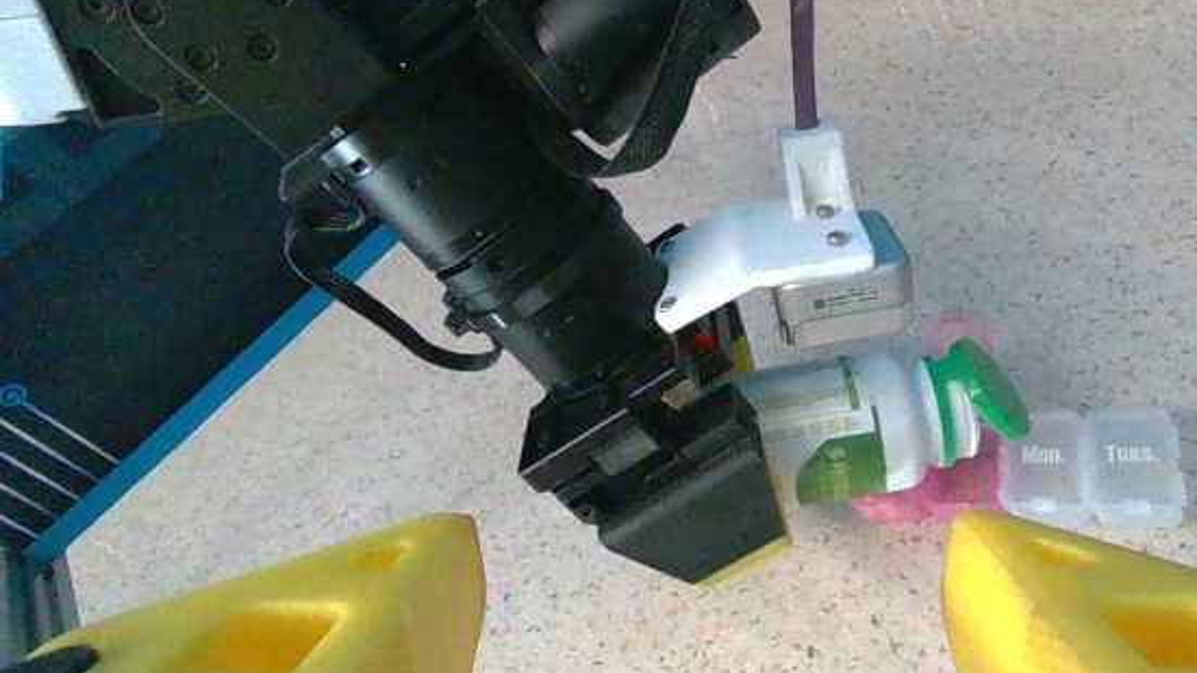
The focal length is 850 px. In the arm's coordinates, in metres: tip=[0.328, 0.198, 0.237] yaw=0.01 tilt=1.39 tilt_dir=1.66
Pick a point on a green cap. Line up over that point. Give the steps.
Green cap: pixel (998, 391)
Where the gripper would land: below the picture
Offset right in the picture ≈ 0.034 m
Offset up in the picture ≈ 0.146 m
Picture right, in the arm's axes = (cos(yaw), sin(yaw)) = (cos(0.01), sin(0.01)) = (1.000, 0.010)
Picture up, in the arm's axes = (-sin(yaw), cos(yaw)) = (-0.010, 1.000)
Move = offset right · picture right + offset up · picture up = 0.034 · (1.000, 0.010) + 0.146 · (-0.010, 1.000) = (0.033, 0.146) m
Target = tip + move = (0.328, 0.198) + (0.033, 0.146) = (0.361, 0.344) m
Distance to move = √(0.033² + 0.146²) = 0.150 m
Lined up already (within 0.02 m)? 0.150 ≥ 0.02, so no
